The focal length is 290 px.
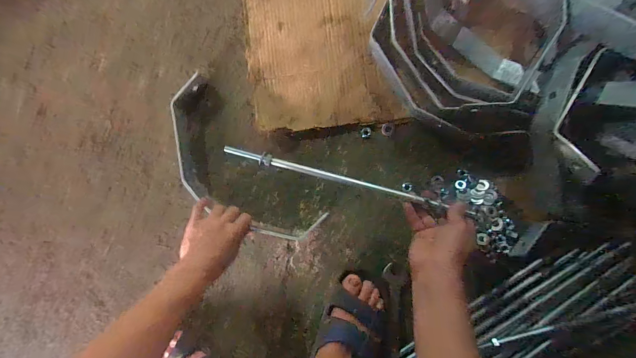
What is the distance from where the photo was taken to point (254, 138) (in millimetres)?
603

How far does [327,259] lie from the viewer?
587 millimetres

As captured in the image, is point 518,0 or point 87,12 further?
point 87,12

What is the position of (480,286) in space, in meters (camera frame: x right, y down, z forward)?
(0.307, 0.202, 0.556)

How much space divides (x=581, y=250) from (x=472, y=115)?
11.62 inches

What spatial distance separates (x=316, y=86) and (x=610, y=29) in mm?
471

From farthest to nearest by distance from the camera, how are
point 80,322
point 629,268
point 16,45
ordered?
point 16,45 > point 80,322 > point 629,268

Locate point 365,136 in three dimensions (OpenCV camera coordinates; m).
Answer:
(0.096, -0.084, 0.590)

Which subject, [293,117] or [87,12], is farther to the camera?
[87,12]

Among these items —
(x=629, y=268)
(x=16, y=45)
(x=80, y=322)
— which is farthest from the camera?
(x=16, y=45)

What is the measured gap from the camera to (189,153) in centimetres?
60.5

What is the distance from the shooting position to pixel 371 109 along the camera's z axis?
23.32 inches

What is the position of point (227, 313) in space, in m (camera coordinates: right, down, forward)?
(-0.179, 0.264, 0.581)

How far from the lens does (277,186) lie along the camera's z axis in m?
0.610

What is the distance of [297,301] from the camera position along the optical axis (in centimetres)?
58.7

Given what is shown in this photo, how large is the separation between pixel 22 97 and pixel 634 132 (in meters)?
1.158

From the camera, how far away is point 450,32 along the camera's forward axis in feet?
1.839

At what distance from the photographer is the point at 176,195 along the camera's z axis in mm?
613

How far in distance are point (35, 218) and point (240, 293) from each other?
0.479 m

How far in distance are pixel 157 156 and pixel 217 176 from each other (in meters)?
0.140

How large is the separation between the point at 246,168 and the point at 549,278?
0.591m

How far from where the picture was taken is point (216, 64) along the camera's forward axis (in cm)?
62.5

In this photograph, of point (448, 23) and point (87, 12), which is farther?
point (87, 12)
